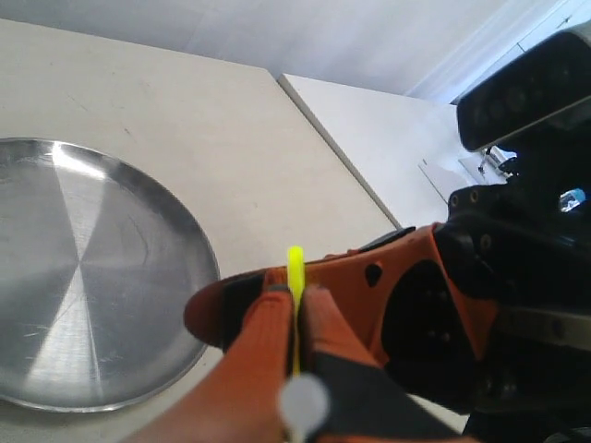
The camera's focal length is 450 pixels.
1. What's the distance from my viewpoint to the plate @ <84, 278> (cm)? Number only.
36.5
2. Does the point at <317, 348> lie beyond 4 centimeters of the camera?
yes
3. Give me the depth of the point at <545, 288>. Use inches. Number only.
5.3
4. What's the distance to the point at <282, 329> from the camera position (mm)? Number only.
93
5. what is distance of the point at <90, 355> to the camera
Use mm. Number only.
328
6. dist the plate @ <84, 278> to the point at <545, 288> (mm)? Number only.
334
